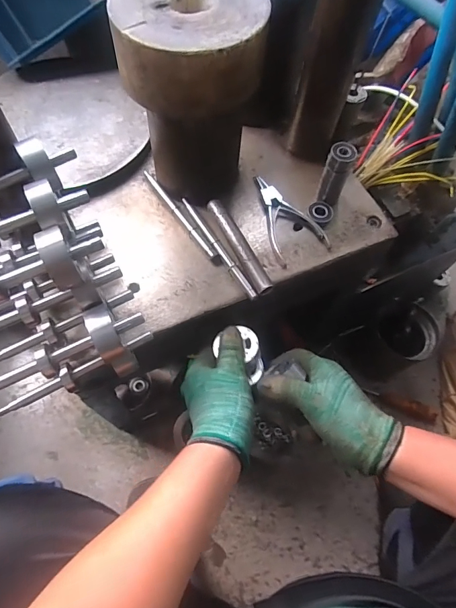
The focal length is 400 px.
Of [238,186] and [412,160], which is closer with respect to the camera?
[238,186]

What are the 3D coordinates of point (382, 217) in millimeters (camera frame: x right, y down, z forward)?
(206, -116, 531)

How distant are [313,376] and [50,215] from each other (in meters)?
0.30

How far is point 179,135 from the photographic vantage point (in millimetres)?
430

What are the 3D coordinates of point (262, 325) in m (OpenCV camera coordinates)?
(0.074, 0.044, 0.850)

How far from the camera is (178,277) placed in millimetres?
482

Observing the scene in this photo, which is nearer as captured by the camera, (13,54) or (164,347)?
(13,54)

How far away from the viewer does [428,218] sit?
0.66 m

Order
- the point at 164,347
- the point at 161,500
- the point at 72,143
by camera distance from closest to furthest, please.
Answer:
1. the point at 161,500
2. the point at 72,143
3. the point at 164,347

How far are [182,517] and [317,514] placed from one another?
54.2 cm

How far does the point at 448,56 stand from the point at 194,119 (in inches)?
14.74

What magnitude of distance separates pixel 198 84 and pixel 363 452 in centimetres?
37.4

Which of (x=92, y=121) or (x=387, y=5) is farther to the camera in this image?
(x=387, y=5)

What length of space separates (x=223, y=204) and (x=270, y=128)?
16.3cm

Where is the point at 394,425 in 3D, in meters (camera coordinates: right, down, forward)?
(0.160, 0.117, 0.392)

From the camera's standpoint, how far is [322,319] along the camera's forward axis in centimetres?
75.8

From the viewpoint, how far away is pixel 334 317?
74.1 centimetres

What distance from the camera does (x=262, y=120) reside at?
0.57 meters

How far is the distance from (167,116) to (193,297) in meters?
0.20

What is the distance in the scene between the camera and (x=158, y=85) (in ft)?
1.16

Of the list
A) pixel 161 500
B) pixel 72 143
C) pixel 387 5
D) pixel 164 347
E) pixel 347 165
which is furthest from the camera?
pixel 164 347

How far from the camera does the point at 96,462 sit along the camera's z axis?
786mm

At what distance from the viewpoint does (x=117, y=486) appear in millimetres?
786
